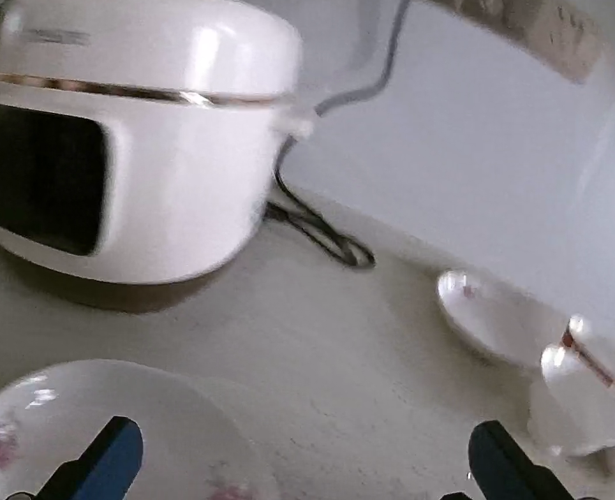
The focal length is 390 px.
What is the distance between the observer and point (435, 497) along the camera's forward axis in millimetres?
195

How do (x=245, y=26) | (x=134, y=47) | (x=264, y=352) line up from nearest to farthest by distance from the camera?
(x=134, y=47), (x=245, y=26), (x=264, y=352)

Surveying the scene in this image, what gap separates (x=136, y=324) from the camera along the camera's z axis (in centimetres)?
24.2

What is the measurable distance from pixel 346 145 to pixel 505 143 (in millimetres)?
172

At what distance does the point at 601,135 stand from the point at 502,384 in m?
0.30

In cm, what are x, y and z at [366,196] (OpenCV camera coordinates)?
(6.5, -6.0, 43.3)

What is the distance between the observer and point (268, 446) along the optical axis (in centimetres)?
19.7

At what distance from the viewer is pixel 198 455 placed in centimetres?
16.1

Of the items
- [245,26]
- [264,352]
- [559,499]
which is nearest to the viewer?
[559,499]

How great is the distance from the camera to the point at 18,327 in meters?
0.20

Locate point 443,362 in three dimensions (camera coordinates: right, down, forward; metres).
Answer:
(0.120, 0.096, 0.320)

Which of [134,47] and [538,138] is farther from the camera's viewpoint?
[538,138]

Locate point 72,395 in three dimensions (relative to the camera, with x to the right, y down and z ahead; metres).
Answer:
(-0.119, 0.069, 0.162)

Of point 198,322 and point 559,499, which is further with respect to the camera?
point 198,322

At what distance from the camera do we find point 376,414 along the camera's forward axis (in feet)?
0.80

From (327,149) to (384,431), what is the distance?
0.30m

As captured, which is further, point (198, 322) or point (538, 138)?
point (538, 138)

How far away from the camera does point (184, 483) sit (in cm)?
15.0

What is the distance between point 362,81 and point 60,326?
13.89 inches

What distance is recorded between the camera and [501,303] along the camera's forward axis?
16.97 inches

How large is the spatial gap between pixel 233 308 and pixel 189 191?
114mm

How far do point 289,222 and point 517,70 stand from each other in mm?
301

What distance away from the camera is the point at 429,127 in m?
0.39
